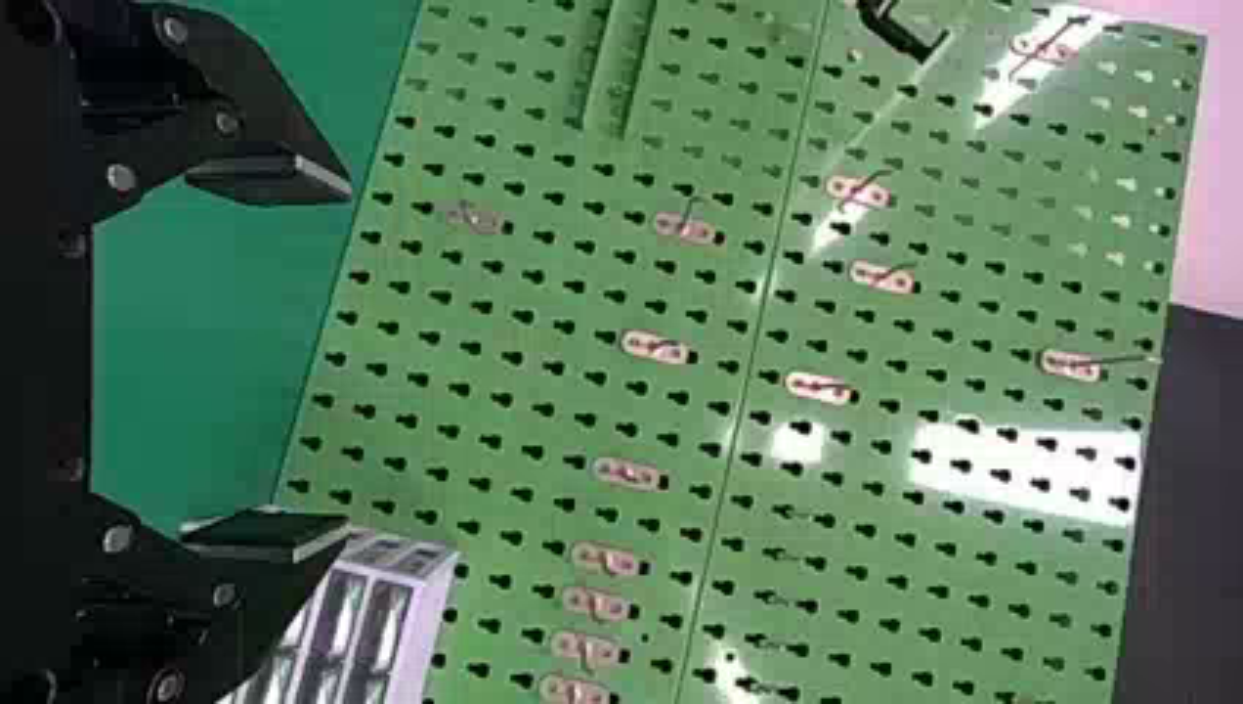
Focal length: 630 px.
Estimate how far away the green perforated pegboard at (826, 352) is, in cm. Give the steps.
True span: about 100.7 cm
Opposite edges: (321, 352), (1153, 352)
Span in the image = 1153 - 321 = 832 px
Depth = focal length * true span / span in the image = 630 * 100.7 / 832 = 76.3 cm
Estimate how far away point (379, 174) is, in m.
0.761
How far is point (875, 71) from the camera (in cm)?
80.3
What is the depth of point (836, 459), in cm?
74.8
